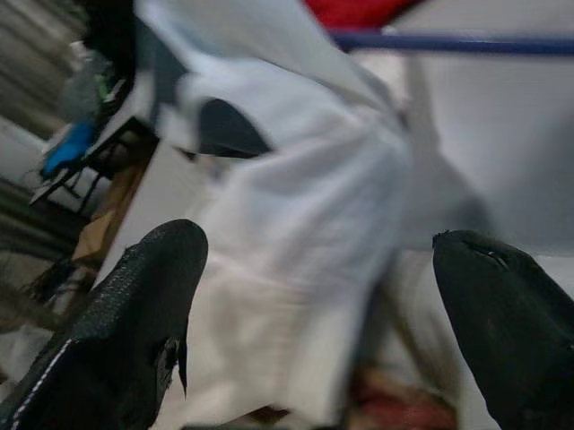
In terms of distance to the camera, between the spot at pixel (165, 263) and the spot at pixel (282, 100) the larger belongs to the spot at pixel (282, 100).
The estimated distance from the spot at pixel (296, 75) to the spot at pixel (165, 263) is 10 cm.
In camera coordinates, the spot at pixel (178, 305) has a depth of 8 cm.
